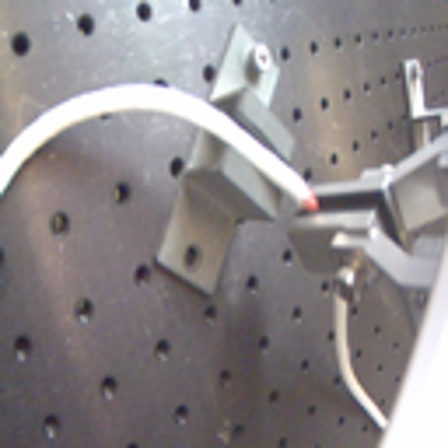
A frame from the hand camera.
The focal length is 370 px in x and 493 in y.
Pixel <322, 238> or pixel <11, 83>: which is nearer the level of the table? pixel <11, 83>
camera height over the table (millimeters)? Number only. 129
